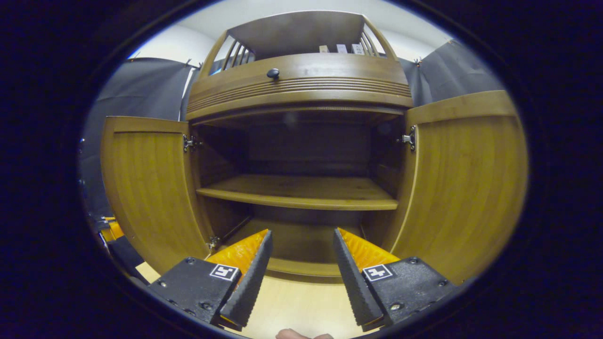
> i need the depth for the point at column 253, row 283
It's about 2.8 in away.
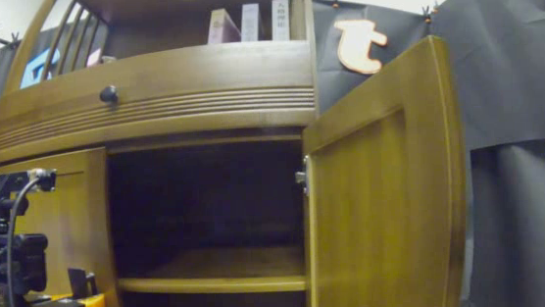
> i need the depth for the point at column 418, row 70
It's about 5.5 in away.
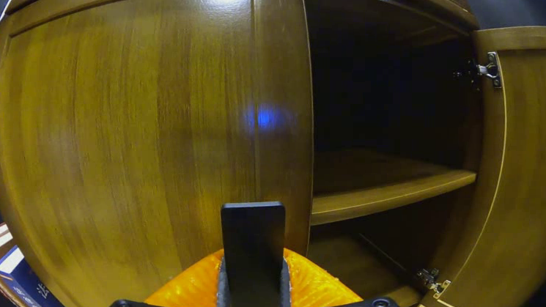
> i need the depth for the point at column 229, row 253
It's about 4.3 in away.
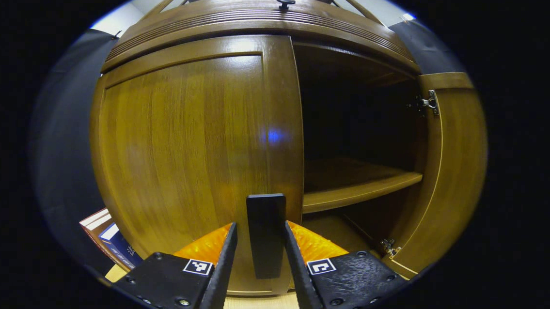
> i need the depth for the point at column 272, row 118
It's about 5.3 in away.
